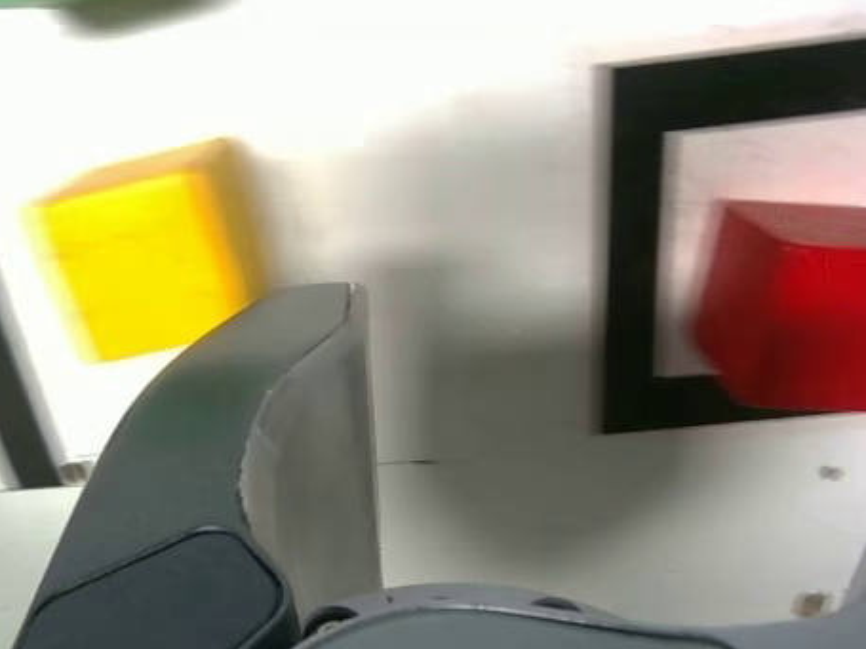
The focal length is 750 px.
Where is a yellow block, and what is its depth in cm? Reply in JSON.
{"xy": [149, 246], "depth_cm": 16.3}
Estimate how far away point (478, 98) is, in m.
0.18
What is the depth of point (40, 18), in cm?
18.0
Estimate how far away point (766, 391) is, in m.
0.17
